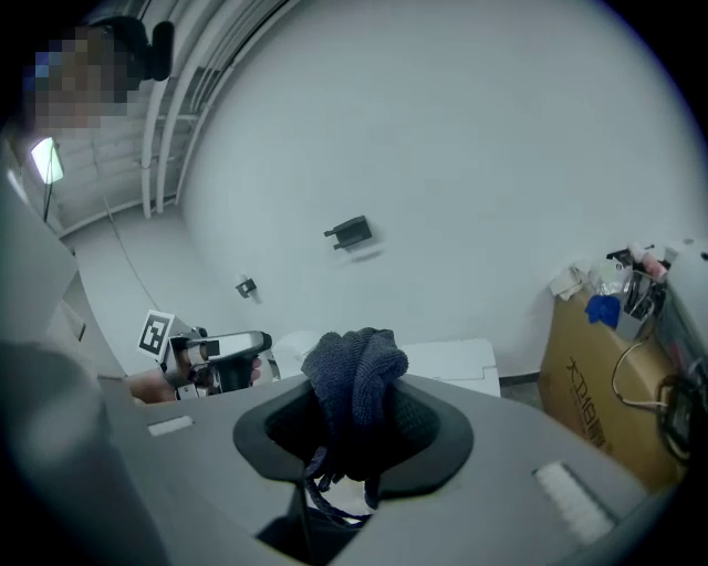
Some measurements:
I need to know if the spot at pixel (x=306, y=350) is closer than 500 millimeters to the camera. Nope
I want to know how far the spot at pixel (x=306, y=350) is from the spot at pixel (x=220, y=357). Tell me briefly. I'd say 755 millimeters.
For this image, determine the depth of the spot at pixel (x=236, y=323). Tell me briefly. That's 1919 millimeters.
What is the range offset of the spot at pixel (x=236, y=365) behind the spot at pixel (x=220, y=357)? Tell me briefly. About 30 millimeters.
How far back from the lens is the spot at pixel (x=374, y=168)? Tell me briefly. Around 579 millimeters.
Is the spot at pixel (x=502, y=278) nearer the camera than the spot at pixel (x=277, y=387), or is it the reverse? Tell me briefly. Looks like the spot at pixel (x=277, y=387).
